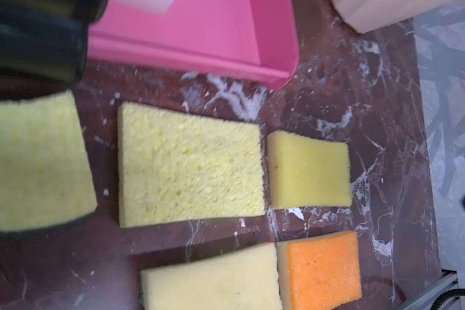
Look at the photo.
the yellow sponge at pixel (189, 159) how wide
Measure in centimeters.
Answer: Width-wise, the yellow sponge at pixel (189, 159) comes in at 7.4 cm.
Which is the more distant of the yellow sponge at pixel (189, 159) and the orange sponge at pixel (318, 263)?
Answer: For the yellow sponge at pixel (189, 159) versus the orange sponge at pixel (318, 263), the deeper object is the orange sponge.
